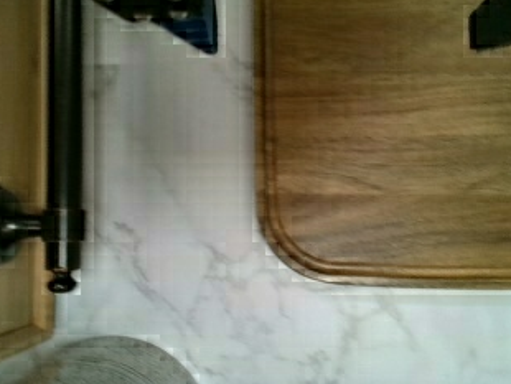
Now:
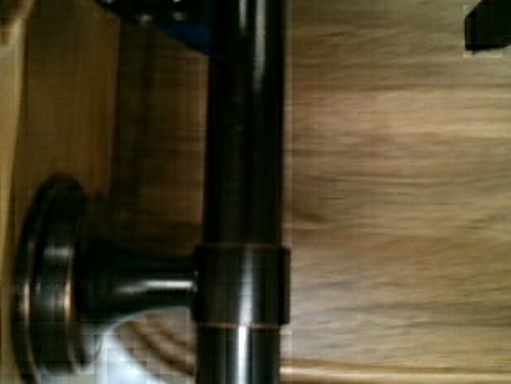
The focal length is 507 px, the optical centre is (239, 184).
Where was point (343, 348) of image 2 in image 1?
[400, 258]
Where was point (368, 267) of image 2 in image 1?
[412, 214]
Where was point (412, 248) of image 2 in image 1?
[437, 202]
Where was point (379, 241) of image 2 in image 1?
[418, 199]
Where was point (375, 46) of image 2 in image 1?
[410, 87]
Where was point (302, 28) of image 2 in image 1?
[366, 80]
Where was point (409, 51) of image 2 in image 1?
[431, 88]
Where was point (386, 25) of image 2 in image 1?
[416, 74]
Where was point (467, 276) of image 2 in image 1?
[469, 215]
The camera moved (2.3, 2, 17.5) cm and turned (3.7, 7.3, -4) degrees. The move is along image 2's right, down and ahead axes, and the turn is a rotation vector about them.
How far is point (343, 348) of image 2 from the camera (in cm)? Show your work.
Same point in image 1: (400, 258)
Lens distortion: small
Without the rotation = (400, 258) rotated by (-3.7, -7.3, 4) degrees = (326, 298)
Shift in y = 298 − 348 = -50 px
Pixels from centre = 298 − 184 = 114 px
Depth = (focal length × move down − pixels from centre × move ahead) / shift = (507 × 2 − 114 × 17.5) / (-50) = (1014 − 1995) / (-50) = -981 / (-50) = 19.6 cm
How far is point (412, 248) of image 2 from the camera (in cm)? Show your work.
Same point in image 1: (437, 202)
Lens distortion: small
Without the rotation = (437, 202) rotated by (-3.7, -7.3, 4) degrees = (364, 245)
Shift in x = 364 − 412 = -48 px
Pixels from centre = 364 − 239 = 125 px
Depth = (focal length × move right − pixels from centre × move ahead) / shift = (507 × 2.3 − 125 × 17.5) / (-48) = (1166.1 − 2187.5) / (-48) = -1021.4 / (-48) = 21.3 cm
